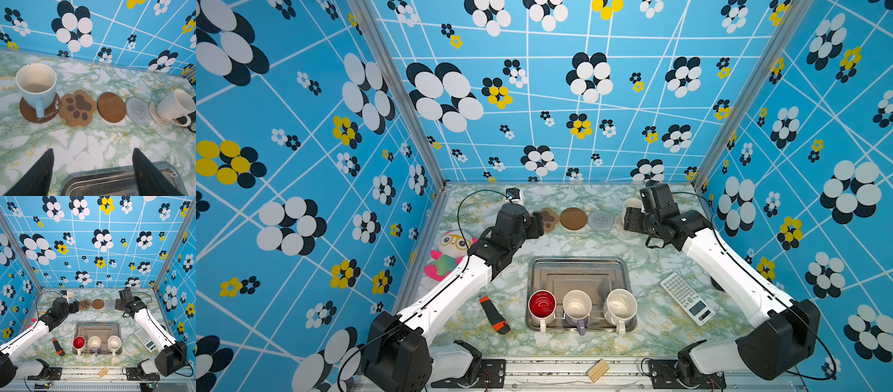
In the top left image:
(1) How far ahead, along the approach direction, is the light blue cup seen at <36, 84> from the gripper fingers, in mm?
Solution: Roughly 219 mm
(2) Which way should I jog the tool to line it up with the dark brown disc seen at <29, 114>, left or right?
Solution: Left
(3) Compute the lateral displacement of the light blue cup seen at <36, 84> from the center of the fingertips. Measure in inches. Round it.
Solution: Left: 6 in
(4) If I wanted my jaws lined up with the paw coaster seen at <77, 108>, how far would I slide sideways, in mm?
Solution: Left: 44 mm
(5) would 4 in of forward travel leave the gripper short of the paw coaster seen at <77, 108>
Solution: Yes
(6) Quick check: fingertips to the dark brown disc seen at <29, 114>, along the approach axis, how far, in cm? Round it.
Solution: Roughly 19 cm
